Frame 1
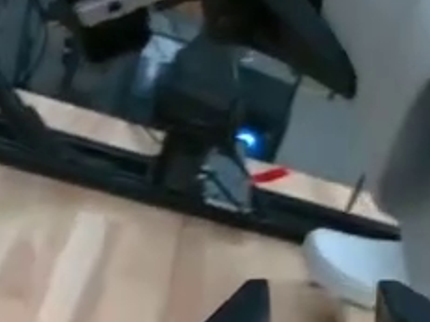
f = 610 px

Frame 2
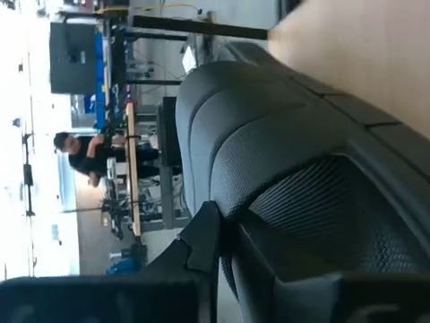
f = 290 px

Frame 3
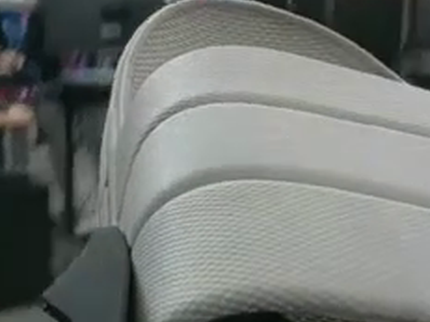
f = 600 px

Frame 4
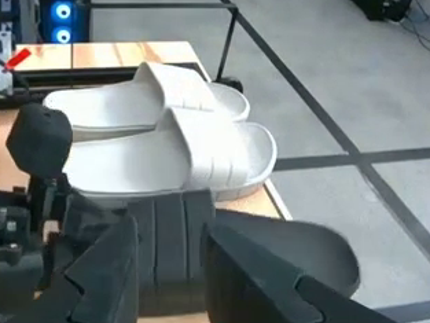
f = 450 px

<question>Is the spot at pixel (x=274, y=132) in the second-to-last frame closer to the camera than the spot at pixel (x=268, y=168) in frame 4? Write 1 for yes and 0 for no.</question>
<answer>1</answer>
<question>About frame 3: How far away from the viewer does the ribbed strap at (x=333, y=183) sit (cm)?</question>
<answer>10.1 cm</answer>
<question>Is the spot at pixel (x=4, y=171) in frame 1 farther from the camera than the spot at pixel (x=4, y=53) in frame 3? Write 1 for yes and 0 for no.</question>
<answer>0</answer>
